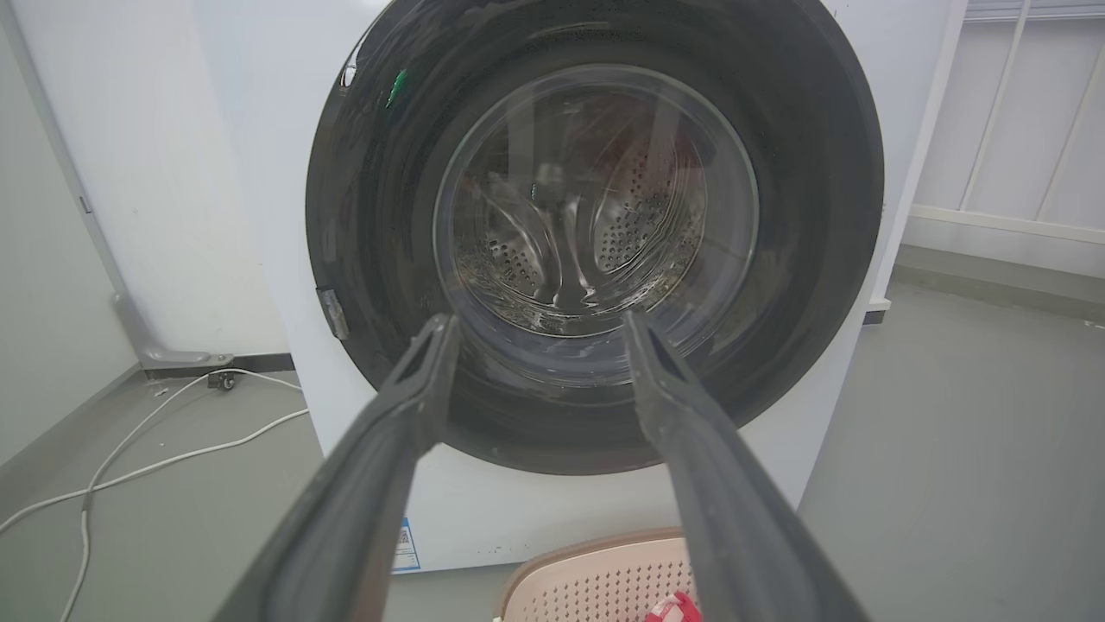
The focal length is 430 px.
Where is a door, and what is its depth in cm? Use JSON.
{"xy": [802, 217], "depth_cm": 37.3}
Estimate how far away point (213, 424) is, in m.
0.922
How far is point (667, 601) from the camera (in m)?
0.516
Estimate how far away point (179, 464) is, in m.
0.818
